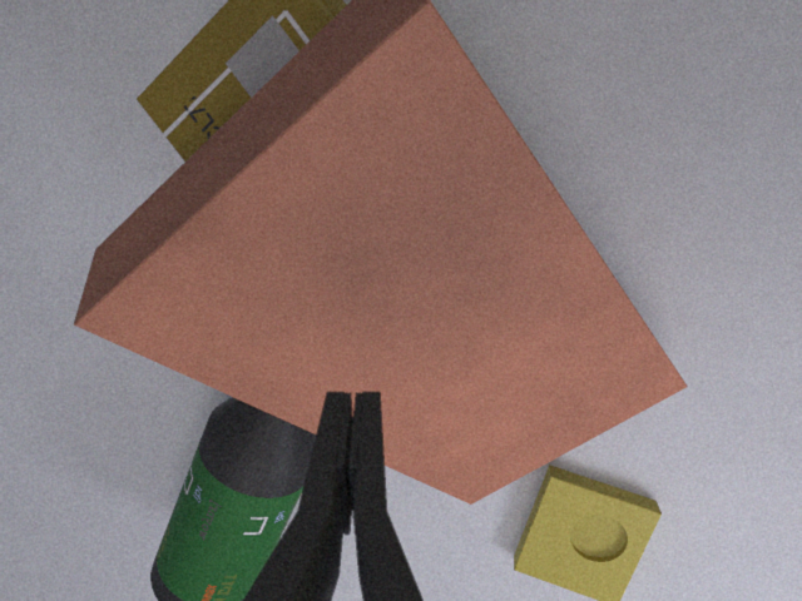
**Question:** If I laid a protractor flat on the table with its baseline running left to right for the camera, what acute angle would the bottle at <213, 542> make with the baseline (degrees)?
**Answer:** ~65 degrees

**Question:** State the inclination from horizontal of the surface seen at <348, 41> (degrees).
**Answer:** ~52 degrees

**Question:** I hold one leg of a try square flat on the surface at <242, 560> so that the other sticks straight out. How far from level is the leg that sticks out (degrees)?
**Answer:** ~49 degrees

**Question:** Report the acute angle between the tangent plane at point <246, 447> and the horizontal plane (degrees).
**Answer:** ~32 degrees

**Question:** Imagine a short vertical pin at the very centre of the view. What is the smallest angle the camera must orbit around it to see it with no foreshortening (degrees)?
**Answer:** ~72 degrees

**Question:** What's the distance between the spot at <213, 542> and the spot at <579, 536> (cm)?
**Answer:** ~22 cm

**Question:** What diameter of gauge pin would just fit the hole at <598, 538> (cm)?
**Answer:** ~3 cm

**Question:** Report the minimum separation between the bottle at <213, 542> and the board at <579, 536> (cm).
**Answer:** ~14 cm

